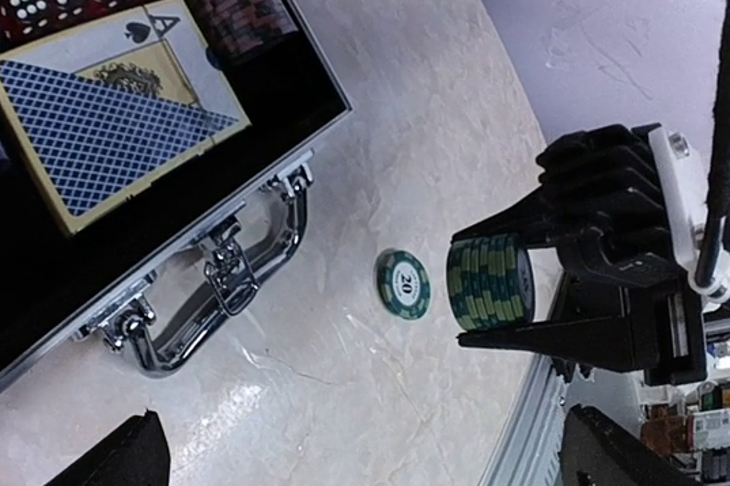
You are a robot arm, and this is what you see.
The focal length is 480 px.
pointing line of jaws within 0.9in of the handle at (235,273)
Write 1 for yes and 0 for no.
0
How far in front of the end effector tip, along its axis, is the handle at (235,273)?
8.9cm.
